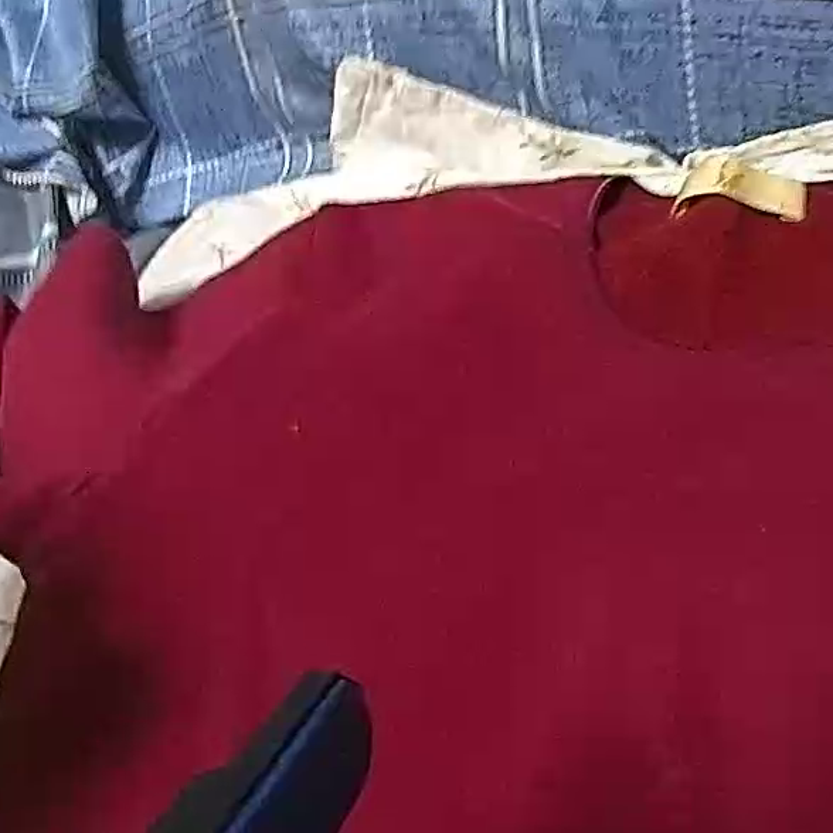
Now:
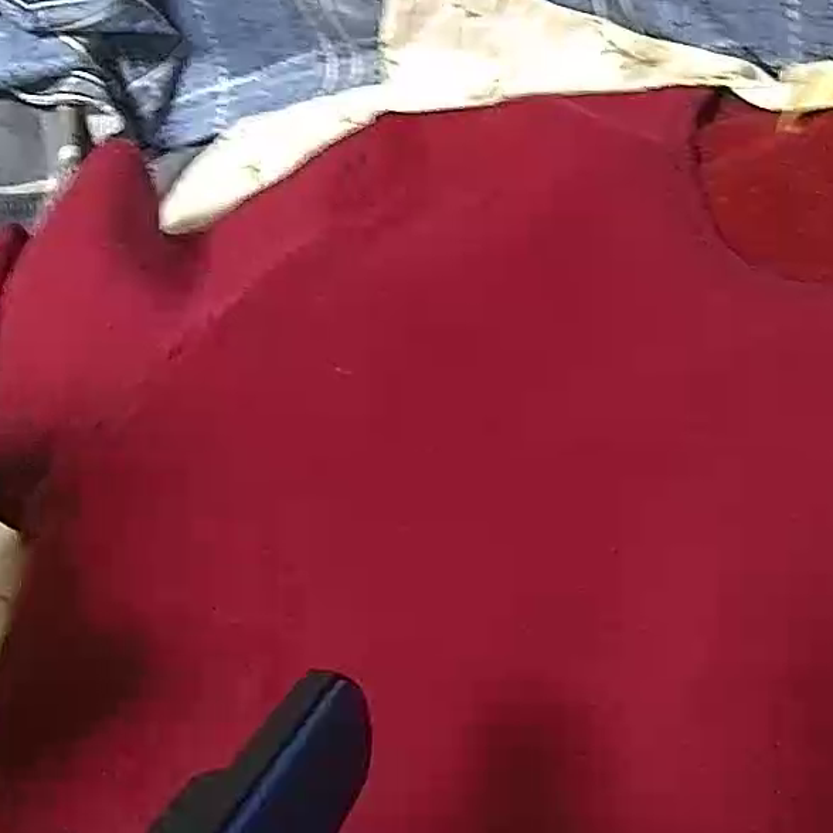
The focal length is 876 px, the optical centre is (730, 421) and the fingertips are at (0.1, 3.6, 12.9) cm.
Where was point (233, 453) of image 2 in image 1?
[209, 498]
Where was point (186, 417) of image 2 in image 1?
[169, 469]
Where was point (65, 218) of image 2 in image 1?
[50, 293]
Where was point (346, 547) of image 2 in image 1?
[306, 576]
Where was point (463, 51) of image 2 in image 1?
[402, 145]
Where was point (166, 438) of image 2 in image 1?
[151, 488]
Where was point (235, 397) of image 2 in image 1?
[209, 451]
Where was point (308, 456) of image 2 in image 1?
[272, 500]
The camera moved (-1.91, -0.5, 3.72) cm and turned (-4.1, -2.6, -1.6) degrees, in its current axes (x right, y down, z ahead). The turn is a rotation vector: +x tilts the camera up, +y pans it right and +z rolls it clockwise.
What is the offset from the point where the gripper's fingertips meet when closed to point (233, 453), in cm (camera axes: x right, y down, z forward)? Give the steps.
Same point in image 1: (209, 498)
Lens distortion: too large to triangulate
Estimated depth ≈ 17.5 cm
Right of the camera ≈ -11.2 cm
Down from the camera ≈ 0.7 cm
Offset = (right, down, depth) - fingertips = (-11.2, 0.7, 17.5) - (0.1, 3.6, 12.9) = (-11.3, -2.9, 4.6) cm
Would closing now pinch that exact spot? no
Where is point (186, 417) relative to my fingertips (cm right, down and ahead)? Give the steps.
Same point in image 1: (169, 469)
Lens distortion: too large to triangulate
Estimated depth ≈ 18.0 cm
Right of the camera ≈ -13.0 cm
Down from the camera ≈ -0.1 cm
Offset = (right, down, depth) - fingertips = (-13.0, -0.1, 18.0) - (0.1, 3.6, 12.9) = (-13.1, -3.7, 5.1) cm
Would closing now pinch that exact spot? no
